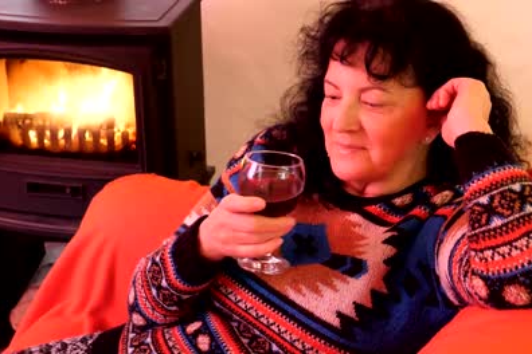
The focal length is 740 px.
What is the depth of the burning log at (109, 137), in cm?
188.2
